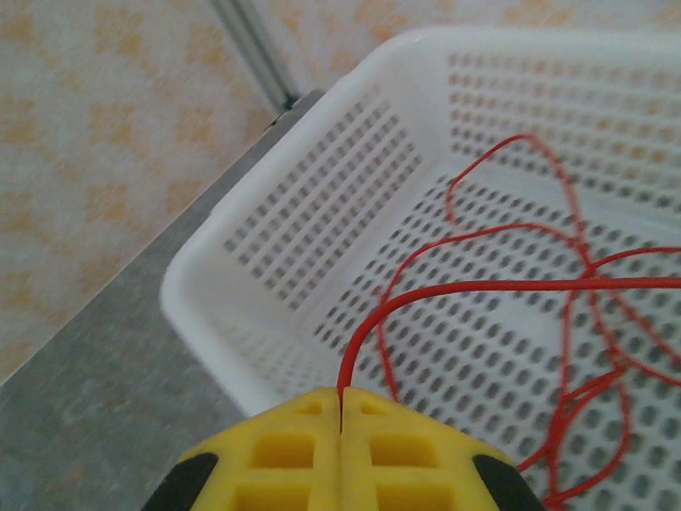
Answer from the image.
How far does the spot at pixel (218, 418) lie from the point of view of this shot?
roughly 304mm
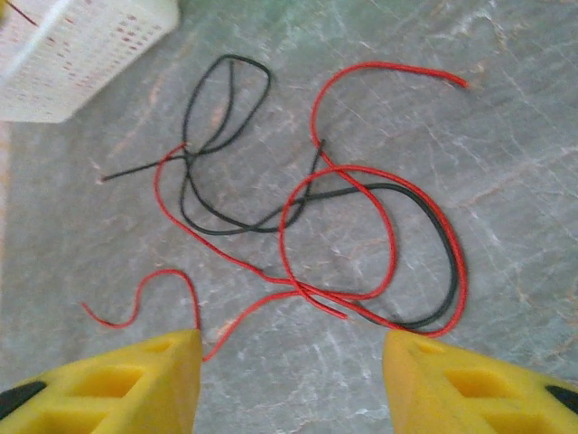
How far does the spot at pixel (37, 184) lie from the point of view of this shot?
roughly 545mm
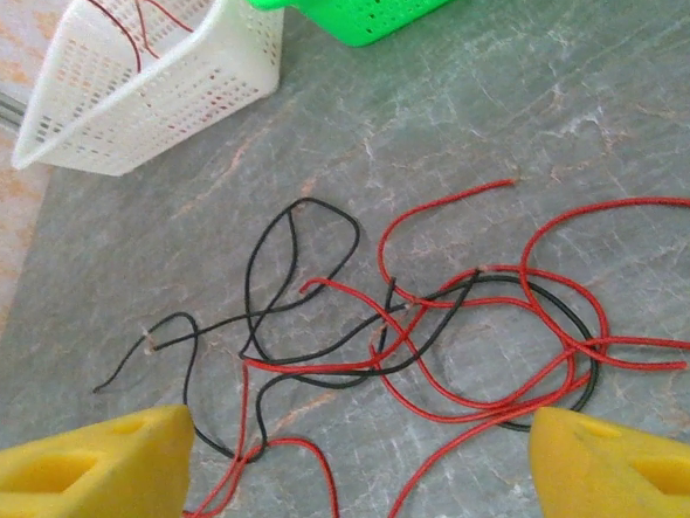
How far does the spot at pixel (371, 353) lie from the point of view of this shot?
roughly 262mm
